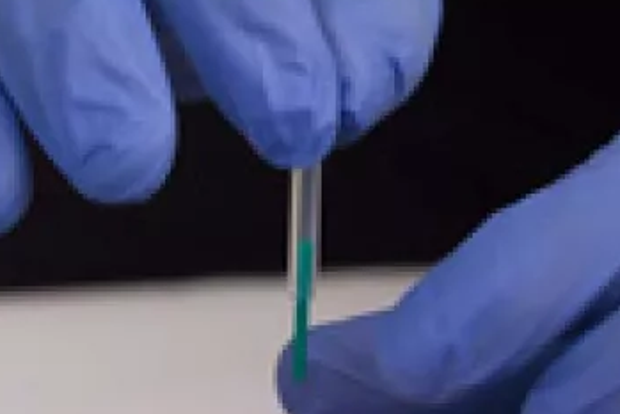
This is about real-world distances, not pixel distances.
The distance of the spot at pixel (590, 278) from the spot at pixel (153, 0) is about 81 mm.
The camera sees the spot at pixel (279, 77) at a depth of 384 mm.
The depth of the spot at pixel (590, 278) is 401 mm.
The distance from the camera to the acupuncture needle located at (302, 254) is 410 mm.
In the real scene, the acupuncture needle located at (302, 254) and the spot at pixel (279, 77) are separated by 36 mm, point to point.
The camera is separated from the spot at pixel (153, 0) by 399 mm.
